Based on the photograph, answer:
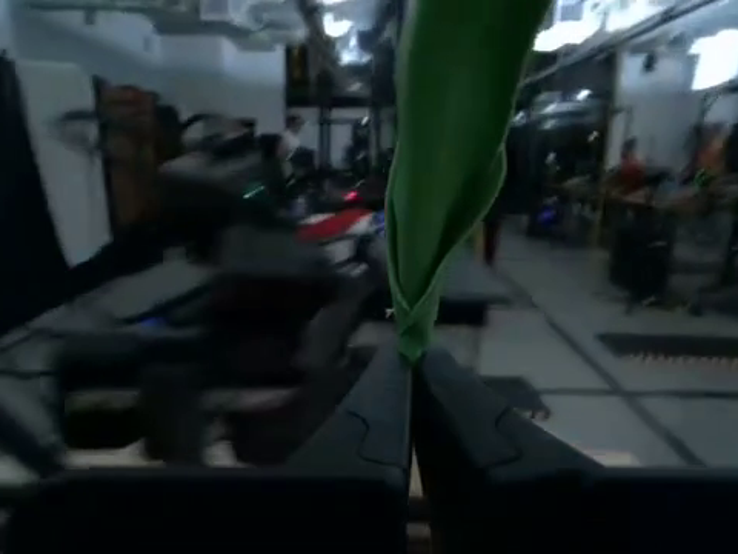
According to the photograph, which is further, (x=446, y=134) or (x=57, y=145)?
(x=57, y=145)

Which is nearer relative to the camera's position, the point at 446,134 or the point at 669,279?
the point at 446,134

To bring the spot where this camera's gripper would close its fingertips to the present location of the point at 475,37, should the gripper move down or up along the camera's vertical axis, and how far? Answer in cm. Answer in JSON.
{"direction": "up", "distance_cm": 6.2}

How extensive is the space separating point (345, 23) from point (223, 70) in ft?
4.51

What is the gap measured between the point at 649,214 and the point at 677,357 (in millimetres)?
1895

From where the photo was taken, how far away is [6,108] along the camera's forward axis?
2.91 meters

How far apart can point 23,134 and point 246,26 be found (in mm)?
2480

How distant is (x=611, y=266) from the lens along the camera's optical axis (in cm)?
458.3

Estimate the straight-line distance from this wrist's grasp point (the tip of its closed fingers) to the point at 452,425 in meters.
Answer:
0.04

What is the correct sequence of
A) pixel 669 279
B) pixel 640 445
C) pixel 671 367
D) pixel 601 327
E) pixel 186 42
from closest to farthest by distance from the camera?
pixel 640 445 → pixel 671 367 → pixel 601 327 → pixel 669 279 → pixel 186 42

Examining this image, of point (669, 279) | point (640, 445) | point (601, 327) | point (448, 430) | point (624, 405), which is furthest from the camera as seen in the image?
point (669, 279)

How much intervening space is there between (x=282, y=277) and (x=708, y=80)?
224.30 inches

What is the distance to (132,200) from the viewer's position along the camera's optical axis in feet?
13.35

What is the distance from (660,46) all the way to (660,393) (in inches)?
145.87

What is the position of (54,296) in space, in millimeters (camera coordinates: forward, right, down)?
(3323, -2132, 131)

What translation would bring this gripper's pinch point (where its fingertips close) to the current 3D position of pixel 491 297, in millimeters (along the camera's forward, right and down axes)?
(693, 187, 15)

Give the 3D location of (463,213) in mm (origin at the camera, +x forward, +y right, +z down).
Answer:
(96, 18, -12)

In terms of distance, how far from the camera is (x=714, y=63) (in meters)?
4.57

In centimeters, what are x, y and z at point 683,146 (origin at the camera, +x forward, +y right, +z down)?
(477.1, 301.9, -124.7)

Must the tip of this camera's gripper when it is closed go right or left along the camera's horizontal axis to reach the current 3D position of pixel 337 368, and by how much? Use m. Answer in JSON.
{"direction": "left", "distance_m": 0.026}

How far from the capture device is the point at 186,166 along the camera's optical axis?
28.9 cm

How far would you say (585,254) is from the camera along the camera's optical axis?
5.29 m

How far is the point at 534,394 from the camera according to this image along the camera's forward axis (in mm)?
2580

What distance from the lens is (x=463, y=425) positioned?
69mm

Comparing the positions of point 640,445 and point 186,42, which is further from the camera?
point 186,42

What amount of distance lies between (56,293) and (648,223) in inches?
189.93

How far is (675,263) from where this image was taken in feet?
14.42
